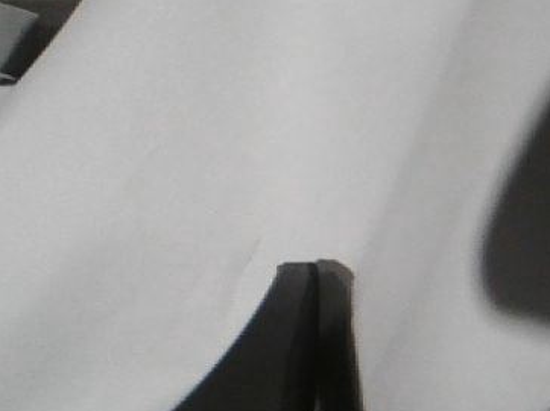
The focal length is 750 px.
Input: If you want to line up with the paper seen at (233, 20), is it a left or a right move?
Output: left
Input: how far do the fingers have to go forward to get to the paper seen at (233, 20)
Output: roughly 63 mm
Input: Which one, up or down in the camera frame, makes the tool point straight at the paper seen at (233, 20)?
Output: up
